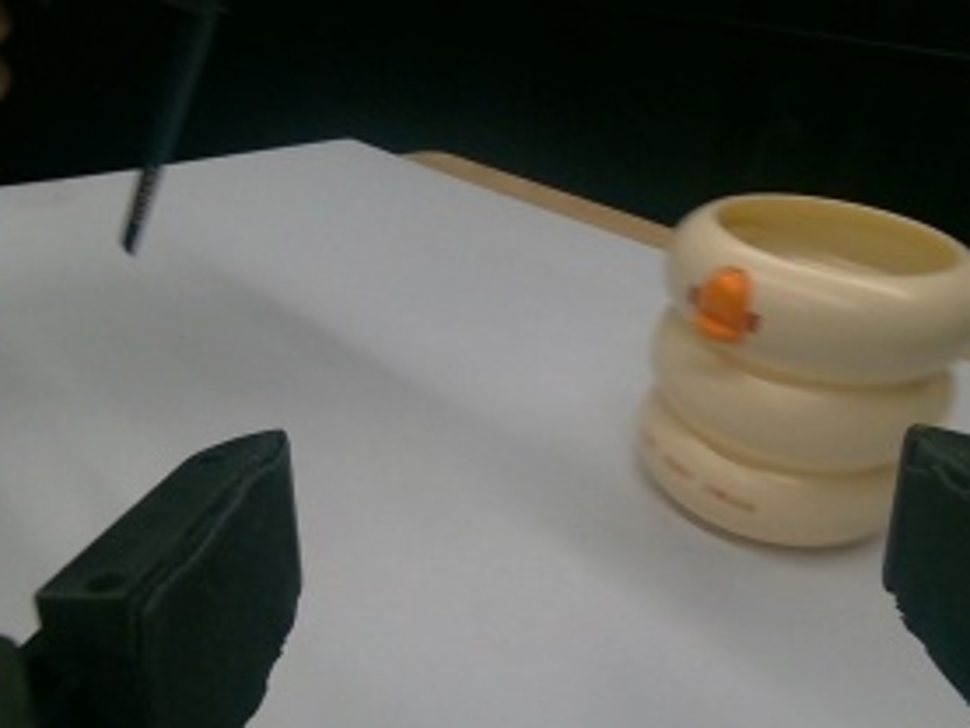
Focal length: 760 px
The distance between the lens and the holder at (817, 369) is 223 millimetres.
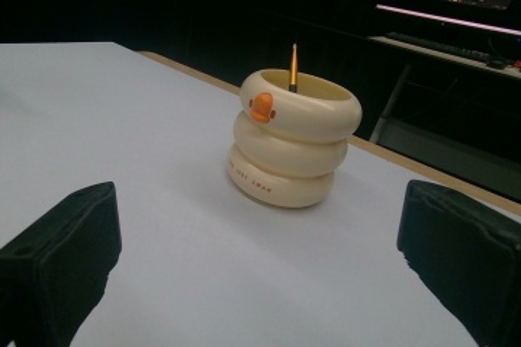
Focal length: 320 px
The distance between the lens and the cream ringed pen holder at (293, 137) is 240 millimetres.
